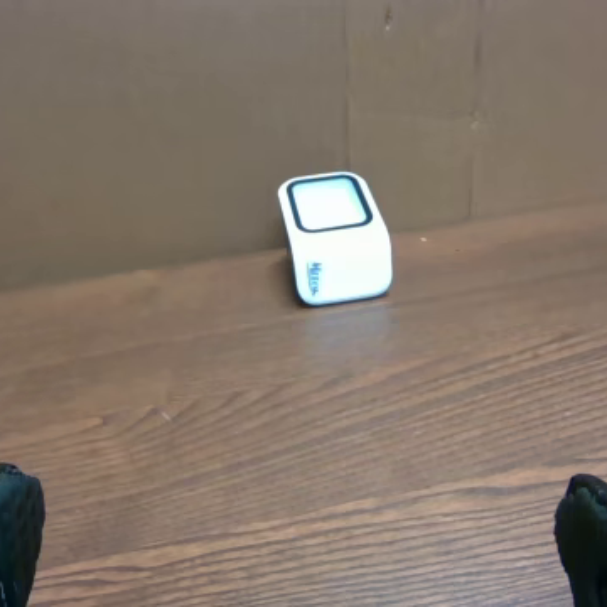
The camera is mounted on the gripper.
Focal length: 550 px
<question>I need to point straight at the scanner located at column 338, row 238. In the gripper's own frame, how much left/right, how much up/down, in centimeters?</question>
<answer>4.0 centimeters to the right and 9.0 centimeters down</answer>
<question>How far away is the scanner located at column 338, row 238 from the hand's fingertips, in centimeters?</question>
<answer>40.8 centimeters</answer>
